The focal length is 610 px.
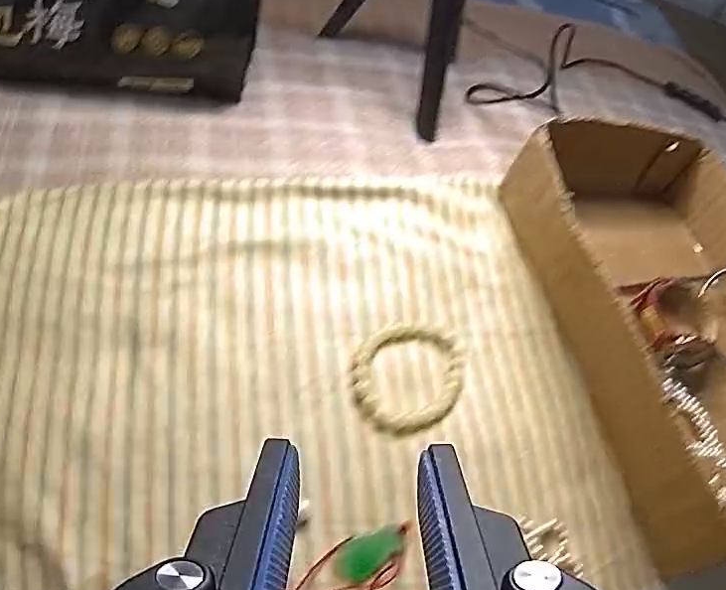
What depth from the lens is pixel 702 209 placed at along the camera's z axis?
40.3 cm

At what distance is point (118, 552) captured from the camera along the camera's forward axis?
21.6cm

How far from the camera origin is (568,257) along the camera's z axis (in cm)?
30.9

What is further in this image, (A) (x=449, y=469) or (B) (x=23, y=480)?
(B) (x=23, y=480)

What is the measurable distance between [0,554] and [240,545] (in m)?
0.184

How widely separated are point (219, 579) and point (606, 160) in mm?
385

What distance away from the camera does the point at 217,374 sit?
27.2 cm

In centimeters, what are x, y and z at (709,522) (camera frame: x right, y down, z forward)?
(15.4, 10.0, 22.6)

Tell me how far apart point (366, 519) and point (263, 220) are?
0.165 m

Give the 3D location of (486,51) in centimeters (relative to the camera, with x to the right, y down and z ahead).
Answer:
(10.8, -21.3, 50.0)

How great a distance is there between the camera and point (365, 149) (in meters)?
0.381

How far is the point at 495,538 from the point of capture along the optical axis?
9.1 centimetres

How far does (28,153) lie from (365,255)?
0.206 meters

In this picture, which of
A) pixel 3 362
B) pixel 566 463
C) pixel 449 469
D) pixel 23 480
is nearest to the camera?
pixel 449 469

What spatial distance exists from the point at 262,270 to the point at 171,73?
14.7 cm

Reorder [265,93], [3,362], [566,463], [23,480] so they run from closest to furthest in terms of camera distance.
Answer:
[23,480], [3,362], [566,463], [265,93]

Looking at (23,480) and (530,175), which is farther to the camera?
(530,175)

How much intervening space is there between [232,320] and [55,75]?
209 mm

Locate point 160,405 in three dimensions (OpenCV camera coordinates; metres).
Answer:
(-0.089, 0.048, 0.257)

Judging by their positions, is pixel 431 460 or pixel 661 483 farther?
pixel 661 483

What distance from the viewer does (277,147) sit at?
0.364 metres

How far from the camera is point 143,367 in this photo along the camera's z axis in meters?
0.264

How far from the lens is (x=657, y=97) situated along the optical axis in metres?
0.545
